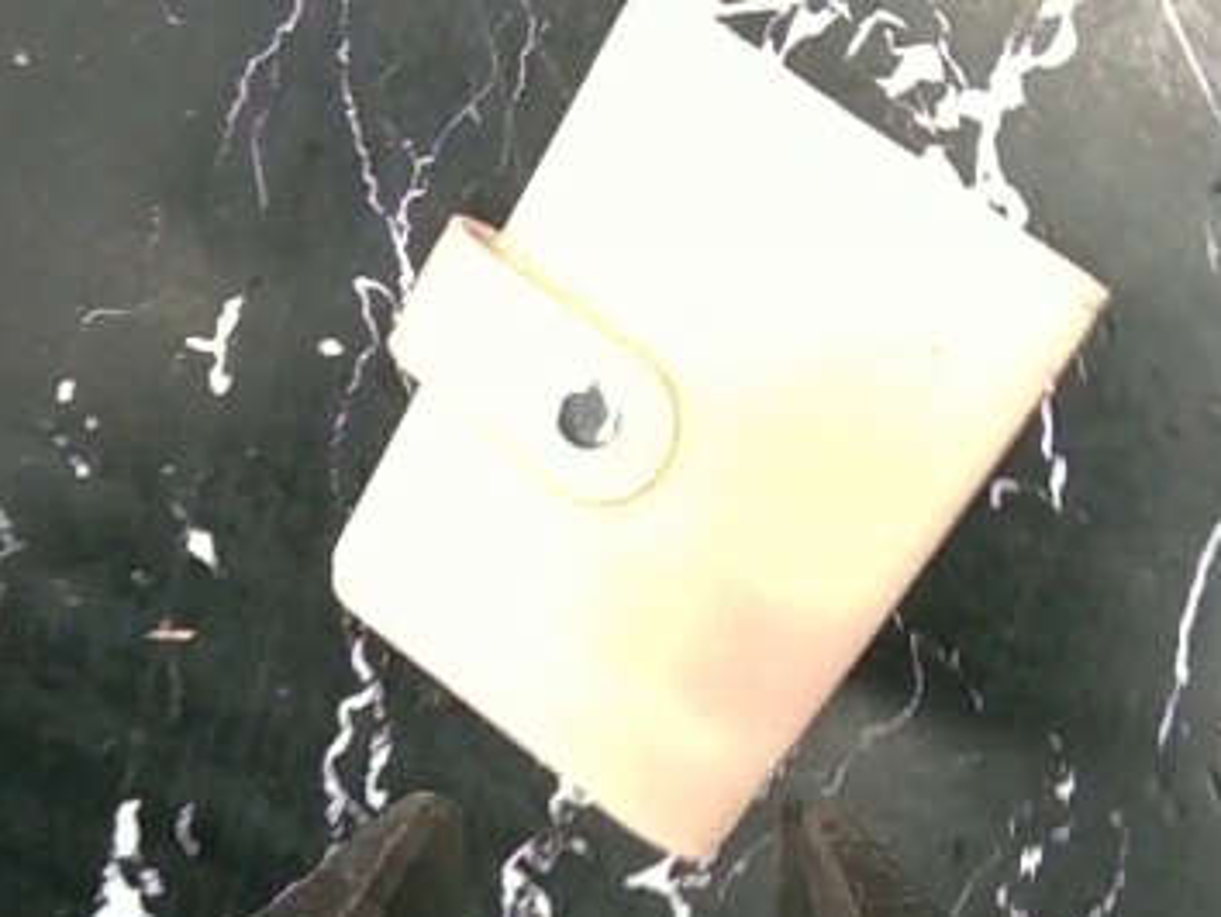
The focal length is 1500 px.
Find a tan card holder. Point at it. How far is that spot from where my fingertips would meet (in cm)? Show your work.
Where the fingertips would meet: pixel (606, 827), depth: about 14.9 cm
Tan card holder: pixel (739, 356), depth: about 20.9 cm
Forward = object depth - fingertip depth = 20.9 - 14.9 = 6.0 cm
Right of the fingertips: about 1.5 cm
Down from the fingertips: about -5.8 cm
Total distance = sqrt(forward^2 + right^2 + down^2) = sqrt(6.0^2 + 1.5^2 + (-5.8)^2) = 8.5 cm
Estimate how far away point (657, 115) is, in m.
0.204
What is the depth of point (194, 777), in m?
0.267
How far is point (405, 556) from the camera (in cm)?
23.1
